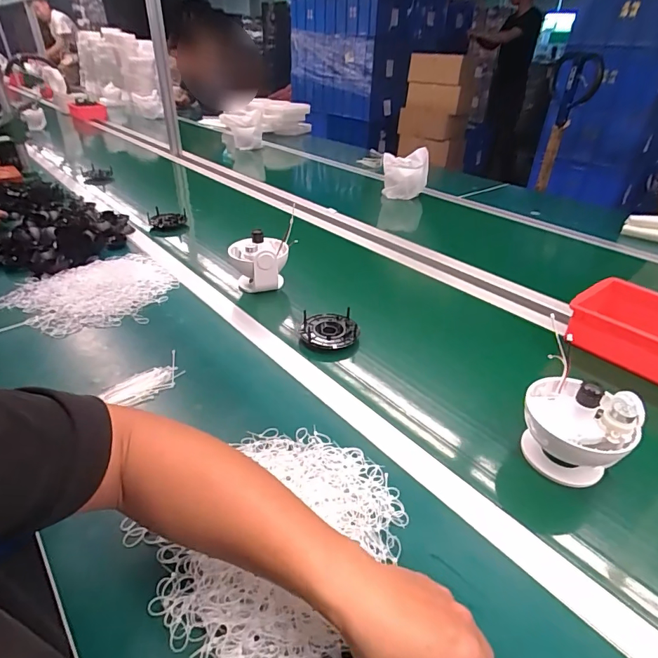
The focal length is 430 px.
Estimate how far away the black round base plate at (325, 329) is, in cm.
73.6
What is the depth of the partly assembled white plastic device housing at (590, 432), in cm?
50.5
